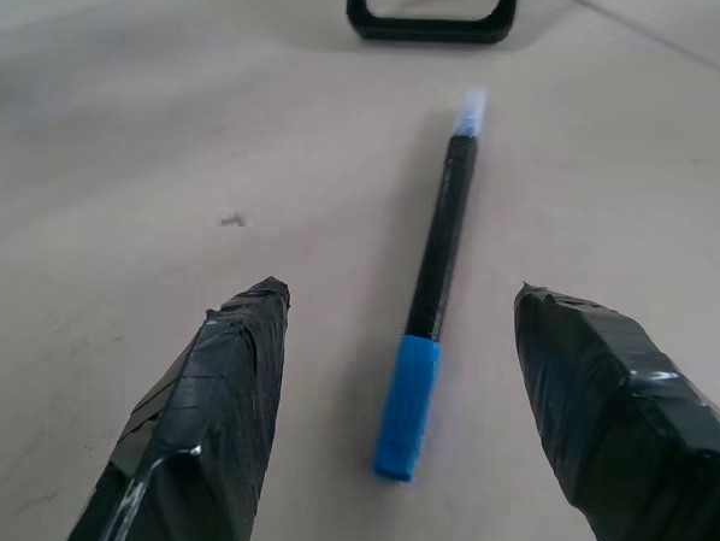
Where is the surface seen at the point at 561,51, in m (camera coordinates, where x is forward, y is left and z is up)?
(0.205, -0.087, 0.095)

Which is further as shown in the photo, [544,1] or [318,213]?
[544,1]

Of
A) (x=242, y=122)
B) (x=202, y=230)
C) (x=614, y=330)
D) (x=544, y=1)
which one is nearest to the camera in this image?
(x=614, y=330)

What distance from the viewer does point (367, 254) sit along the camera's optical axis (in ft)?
0.476

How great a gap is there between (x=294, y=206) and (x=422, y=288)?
58 millimetres

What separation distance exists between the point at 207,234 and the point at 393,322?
7.0cm

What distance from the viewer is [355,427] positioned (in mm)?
113

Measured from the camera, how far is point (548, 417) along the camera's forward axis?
0.284 feet

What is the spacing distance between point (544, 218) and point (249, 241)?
0.093m

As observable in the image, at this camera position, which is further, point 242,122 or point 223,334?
point 242,122

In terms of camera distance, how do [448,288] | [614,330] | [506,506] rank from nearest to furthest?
[614,330] < [506,506] < [448,288]

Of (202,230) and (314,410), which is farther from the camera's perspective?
(202,230)

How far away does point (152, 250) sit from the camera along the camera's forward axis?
6.07 inches

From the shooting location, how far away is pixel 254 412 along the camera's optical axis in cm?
7.7

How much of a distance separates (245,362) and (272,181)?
0.108 meters

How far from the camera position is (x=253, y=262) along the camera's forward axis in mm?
147

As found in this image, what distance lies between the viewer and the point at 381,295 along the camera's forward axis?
13.6cm

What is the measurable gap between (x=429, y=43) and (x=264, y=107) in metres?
0.080

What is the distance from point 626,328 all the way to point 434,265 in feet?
0.201

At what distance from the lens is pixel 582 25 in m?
0.217

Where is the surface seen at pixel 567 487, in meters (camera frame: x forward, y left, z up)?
(0.078, -0.034, -0.035)

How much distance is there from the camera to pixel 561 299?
0.088 meters

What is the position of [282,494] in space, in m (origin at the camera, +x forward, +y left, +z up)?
(0.104, 0.017, -0.049)
